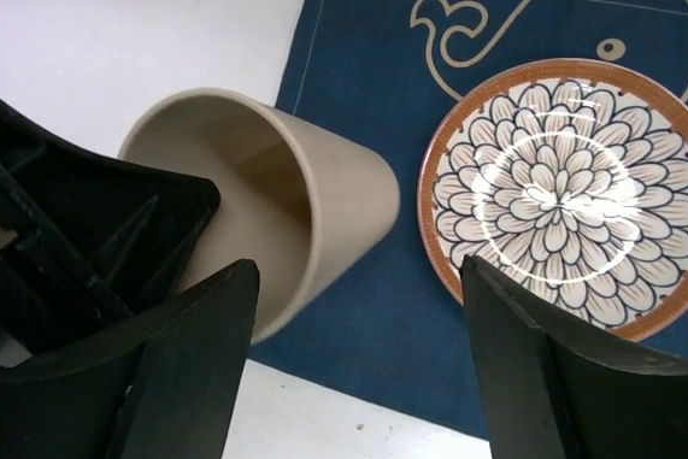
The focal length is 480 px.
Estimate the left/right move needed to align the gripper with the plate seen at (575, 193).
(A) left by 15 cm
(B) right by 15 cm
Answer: B
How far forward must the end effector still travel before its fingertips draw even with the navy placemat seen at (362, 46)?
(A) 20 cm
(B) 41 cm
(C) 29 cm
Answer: C
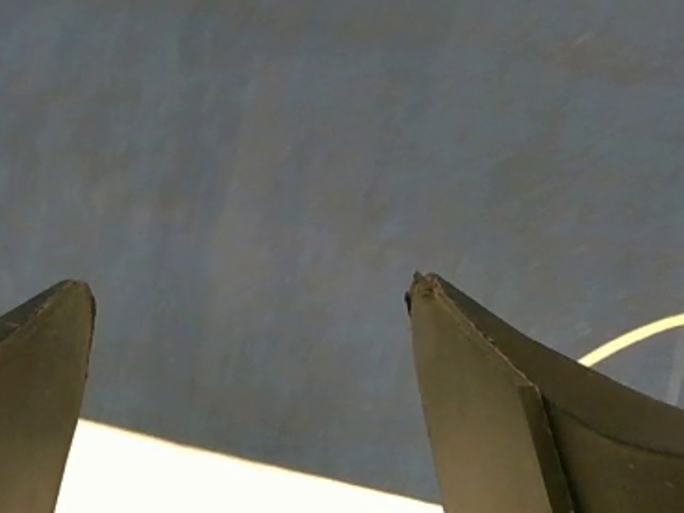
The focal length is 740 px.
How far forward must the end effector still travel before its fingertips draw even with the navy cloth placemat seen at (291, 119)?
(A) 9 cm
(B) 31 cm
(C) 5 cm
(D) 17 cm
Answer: D
